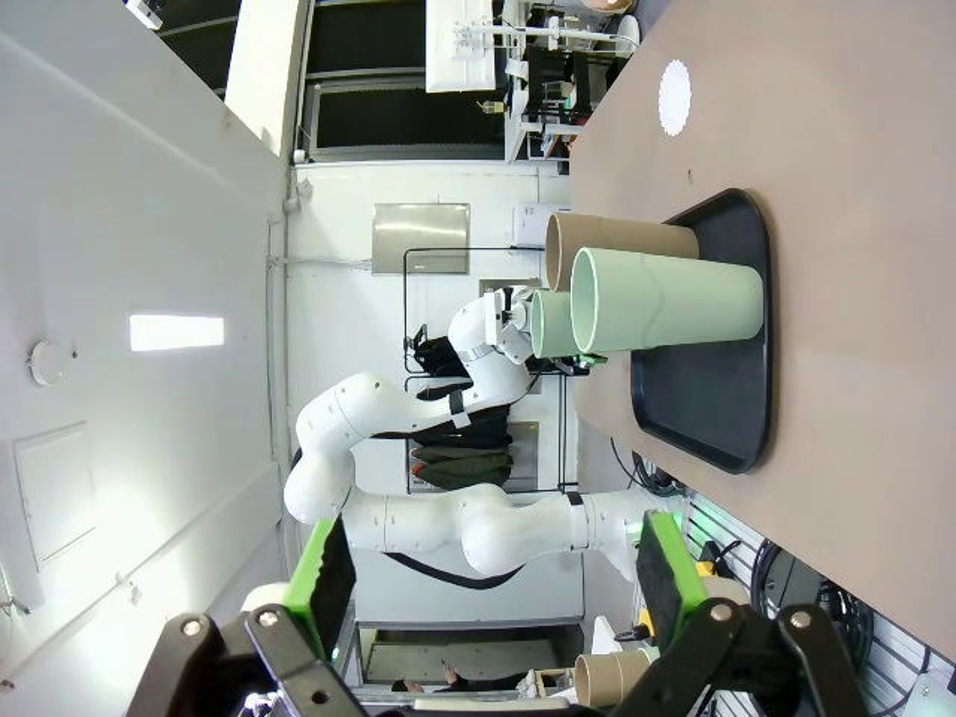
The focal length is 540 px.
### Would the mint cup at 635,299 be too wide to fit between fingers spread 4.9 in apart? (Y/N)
N.

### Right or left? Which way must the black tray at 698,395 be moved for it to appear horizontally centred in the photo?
Left.

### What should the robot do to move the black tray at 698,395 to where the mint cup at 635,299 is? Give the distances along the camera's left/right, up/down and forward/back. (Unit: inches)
4.6 in left; 3.1 in up; 6.2 in back.

